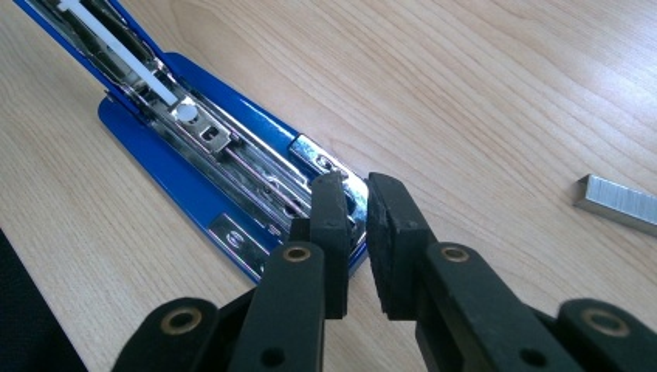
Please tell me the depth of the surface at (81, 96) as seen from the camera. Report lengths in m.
0.166 m.

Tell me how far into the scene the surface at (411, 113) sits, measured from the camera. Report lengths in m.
0.160 m.

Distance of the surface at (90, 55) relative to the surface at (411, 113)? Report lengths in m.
0.137 m.

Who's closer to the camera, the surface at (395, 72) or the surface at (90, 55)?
The surface at (90, 55).

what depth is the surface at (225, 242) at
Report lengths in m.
0.126 m.

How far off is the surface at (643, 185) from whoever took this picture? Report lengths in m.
0.145 m.

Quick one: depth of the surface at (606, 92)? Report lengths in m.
0.164 m.

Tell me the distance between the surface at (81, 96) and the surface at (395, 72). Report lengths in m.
0.157 m.

